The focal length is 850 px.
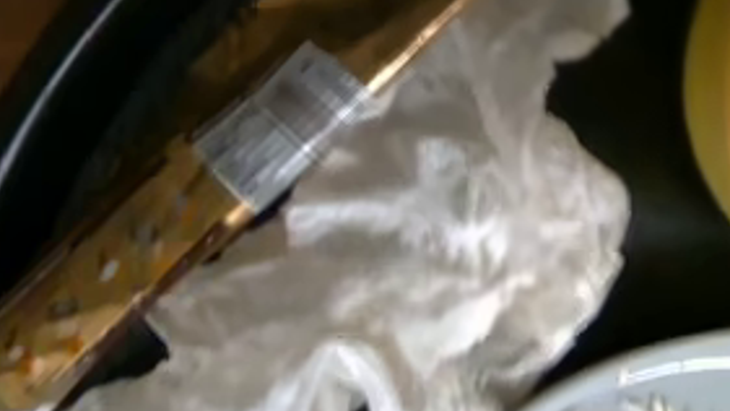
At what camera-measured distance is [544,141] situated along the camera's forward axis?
0.512 ft

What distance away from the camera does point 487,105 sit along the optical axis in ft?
0.508

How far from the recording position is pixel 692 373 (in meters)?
0.184

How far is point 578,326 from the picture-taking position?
164mm

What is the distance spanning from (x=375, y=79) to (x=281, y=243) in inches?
1.36

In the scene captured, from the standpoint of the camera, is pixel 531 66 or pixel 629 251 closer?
pixel 531 66

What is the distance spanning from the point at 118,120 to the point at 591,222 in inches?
3.86

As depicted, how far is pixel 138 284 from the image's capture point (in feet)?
0.489

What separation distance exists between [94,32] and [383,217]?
64mm

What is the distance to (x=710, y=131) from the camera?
0.153 meters

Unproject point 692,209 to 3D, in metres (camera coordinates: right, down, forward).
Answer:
(0.075, 0.001, 0.188)

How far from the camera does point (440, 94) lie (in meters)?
0.155

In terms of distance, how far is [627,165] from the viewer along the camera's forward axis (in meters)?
0.187

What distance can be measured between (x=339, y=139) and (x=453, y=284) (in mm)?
35

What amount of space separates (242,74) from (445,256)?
0.167ft

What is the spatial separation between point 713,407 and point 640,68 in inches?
3.05

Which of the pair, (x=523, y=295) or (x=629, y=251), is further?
(x=629, y=251)

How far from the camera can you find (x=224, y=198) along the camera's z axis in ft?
0.489

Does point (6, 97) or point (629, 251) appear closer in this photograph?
point (6, 97)

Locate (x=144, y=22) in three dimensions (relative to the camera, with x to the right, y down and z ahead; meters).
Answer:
(-0.043, -0.036, 0.167)

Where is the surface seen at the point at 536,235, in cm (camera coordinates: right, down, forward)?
(3.2, 0.5, 15.8)
